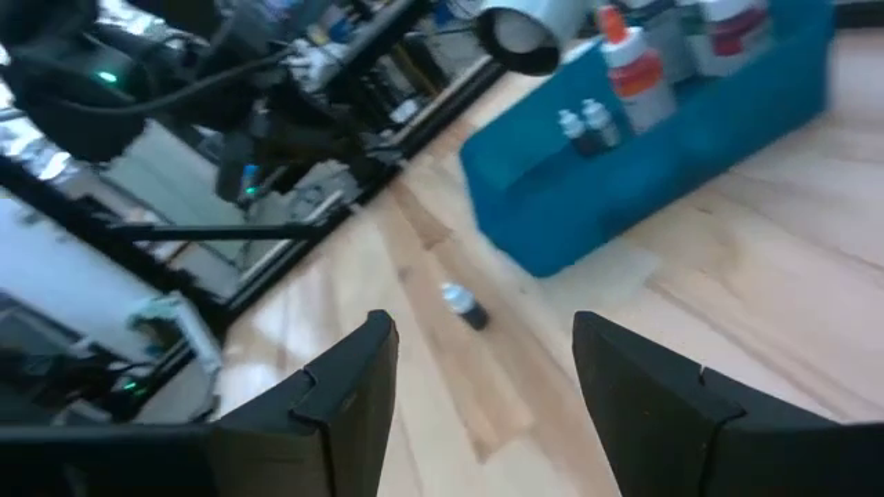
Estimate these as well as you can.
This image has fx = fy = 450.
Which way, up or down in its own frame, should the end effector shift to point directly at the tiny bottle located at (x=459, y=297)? down
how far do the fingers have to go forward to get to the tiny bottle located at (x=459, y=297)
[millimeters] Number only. 220
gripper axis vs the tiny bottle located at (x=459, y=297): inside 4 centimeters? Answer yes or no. no
